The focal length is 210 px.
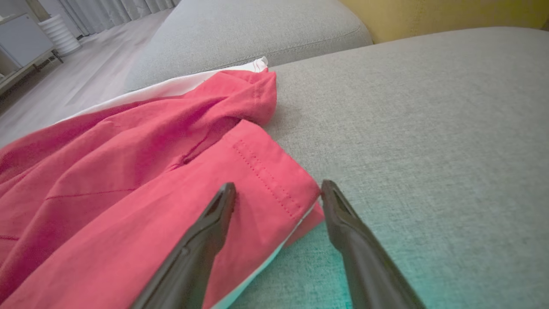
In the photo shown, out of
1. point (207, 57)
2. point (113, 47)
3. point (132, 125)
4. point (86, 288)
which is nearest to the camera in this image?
point (86, 288)

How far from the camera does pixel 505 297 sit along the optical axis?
8.5 cm

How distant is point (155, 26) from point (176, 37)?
2410 mm

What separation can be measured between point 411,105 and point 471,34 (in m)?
0.19

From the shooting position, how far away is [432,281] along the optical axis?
0.09 metres

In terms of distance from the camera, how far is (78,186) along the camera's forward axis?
0.14m

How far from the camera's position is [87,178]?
0.451ft

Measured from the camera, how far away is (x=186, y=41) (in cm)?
45.1

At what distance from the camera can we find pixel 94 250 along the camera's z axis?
0.10 metres

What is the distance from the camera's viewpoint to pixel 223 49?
0.41 m

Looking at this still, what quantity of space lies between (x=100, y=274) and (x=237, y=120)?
121 mm

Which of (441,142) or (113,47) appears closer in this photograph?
(441,142)

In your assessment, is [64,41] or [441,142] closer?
[441,142]

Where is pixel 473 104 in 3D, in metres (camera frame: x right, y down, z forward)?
(0.153, -0.053, 0.157)

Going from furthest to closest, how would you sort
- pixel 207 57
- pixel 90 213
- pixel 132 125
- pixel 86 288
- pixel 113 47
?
pixel 113 47 → pixel 207 57 → pixel 132 125 → pixel 90 213 → pixel 86 288

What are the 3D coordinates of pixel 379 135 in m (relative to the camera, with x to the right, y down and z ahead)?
(0.075, -0.026, 0.150)

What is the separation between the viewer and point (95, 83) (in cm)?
148.5

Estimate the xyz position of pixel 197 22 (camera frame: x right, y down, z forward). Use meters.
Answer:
(-0.187, -0.364, 0.506)

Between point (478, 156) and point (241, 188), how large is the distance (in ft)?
0.48

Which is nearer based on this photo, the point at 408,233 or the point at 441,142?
the point at 408,233

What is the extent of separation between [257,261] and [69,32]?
3.56m

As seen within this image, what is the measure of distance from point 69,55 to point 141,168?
3.33 meters

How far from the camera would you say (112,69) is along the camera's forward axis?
1601mm
